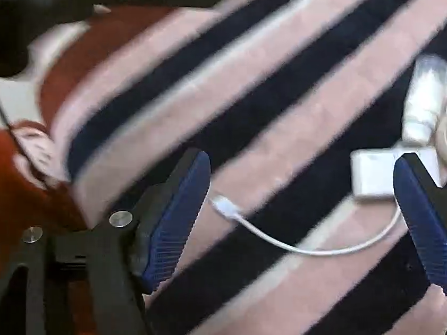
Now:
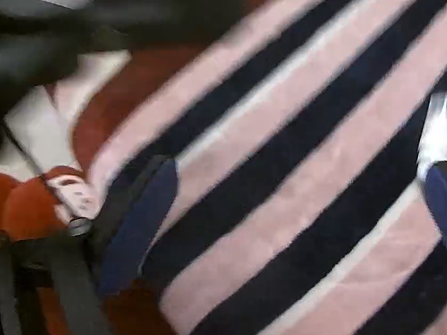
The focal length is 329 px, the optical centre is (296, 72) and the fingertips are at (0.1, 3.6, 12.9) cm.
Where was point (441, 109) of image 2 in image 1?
[428, 71]
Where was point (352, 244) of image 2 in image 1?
[332, 206]
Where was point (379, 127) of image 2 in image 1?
[363, 86]
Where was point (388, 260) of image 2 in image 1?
[371, 225]
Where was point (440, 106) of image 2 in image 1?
[427, 69]
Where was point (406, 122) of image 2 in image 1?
[391, 83]
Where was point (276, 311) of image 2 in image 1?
[247, 279]
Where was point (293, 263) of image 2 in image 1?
[267, 224]
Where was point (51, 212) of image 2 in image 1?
[9, 162]
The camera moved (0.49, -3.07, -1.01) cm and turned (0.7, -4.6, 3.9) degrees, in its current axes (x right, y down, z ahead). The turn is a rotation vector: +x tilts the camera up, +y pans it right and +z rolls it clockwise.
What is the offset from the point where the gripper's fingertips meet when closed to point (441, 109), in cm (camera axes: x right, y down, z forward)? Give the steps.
Match in image 1: (428, 71)
Lens distortion: too large to triangulate
Estimated depth ≈ 20.8 cm
Right of the camera ≈ 9.9 cm
Down from the camera ≈ 2.5 cm
From the fingertips = (right, down, depth) - fingertips = (9.9, 2.5, 20.8) - (0.1, 3.6, 12.9) = (9.8, -1.1, 7.9) cm
Would the fingertips close on that exact spot? no
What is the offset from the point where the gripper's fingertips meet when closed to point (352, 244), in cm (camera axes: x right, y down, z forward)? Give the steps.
Match in image 1: (332, 206)
Lens distortion: too large to triangulate
Estimated depth ≈ 18.3 cm
Right of the camera ≈ 3.5 cm
Down from the camera ≈ 10.7 cm
From the fingertips = (right, down, depth) - fingertips = (3.5, 10.7, 18.3) - (0.1, 3.6, 12.9) = (3.4, 7.1, 5.4) cm
Would the fingertips close on that exact spot? no
